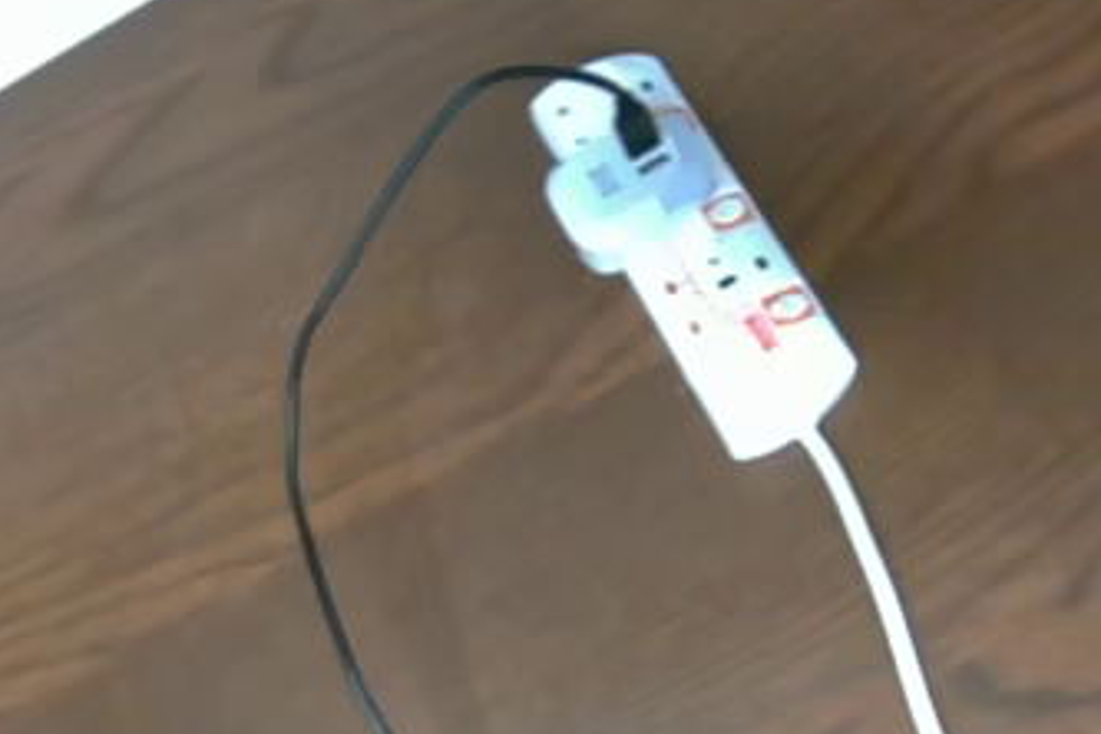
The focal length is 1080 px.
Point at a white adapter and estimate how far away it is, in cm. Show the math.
Pixel: (659, 216)
Opposite edges: (635, 290), (756, 209)
Apparent span = √((756 - 635)² + (290 - 209)²) = 146 px
Physical span ≈ 6.6 cm
Depth = focal length · physical span / apparent span = 1080 · 6.6 / 146 = 48.8 cm
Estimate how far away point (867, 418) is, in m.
0.471
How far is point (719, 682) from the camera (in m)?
0.458
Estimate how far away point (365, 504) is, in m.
0.513
